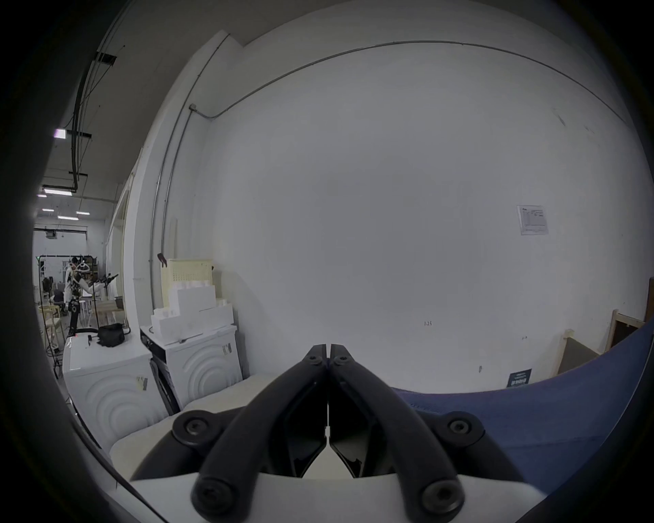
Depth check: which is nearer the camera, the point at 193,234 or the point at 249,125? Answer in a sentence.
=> The nearer one is the point at 249,125.
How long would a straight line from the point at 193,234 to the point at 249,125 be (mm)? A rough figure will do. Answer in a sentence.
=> The distance is about 1263 mm.
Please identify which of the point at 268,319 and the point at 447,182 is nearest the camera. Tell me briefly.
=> The point at 447,182.
